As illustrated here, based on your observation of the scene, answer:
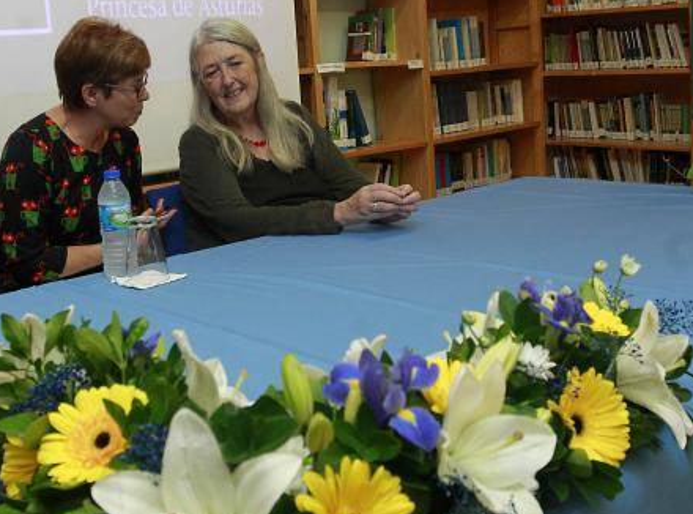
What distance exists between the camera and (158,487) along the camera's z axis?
24.6 inches

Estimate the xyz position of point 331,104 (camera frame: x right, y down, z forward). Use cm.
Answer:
(-7, -70, 389)

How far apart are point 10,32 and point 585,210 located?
6.31 feet

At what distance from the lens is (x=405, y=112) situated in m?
4.19

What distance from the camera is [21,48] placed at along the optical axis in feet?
9.21

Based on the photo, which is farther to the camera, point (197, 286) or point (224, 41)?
point (224, 41)

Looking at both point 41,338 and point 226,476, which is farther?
point 41,338

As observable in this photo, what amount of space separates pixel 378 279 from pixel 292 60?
2258mm

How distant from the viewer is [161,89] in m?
3.18

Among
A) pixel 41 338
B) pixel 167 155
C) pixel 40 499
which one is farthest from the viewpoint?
pixel 167 155

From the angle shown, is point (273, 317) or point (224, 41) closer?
point (273, 317)

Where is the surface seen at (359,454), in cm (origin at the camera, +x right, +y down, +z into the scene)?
(1, 14, 63)

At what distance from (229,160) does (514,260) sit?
0.90 m

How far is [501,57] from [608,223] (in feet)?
10.5

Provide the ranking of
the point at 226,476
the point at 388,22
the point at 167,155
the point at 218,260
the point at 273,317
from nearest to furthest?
the point at 226,476
the point at 273,317
the point at 218,260
the point at 167,155
the point at 388,22

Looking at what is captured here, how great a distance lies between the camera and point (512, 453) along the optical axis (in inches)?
25.8

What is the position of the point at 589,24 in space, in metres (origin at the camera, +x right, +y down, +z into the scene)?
(1.39, -1.33, 4.81)

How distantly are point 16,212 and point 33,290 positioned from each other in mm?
541

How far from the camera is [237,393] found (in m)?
0.74

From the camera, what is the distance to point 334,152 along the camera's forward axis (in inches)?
94.7

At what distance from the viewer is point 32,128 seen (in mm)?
2154

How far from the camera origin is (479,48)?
15.0ft

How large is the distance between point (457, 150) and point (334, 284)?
3.30 metres
